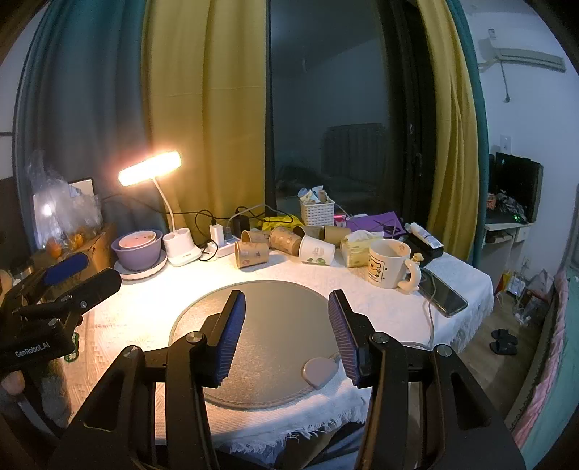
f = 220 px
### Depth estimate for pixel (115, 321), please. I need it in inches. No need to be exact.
14

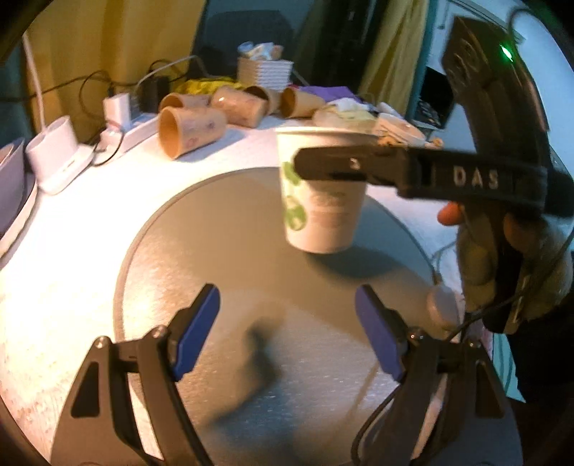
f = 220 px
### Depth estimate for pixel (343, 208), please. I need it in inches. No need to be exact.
5

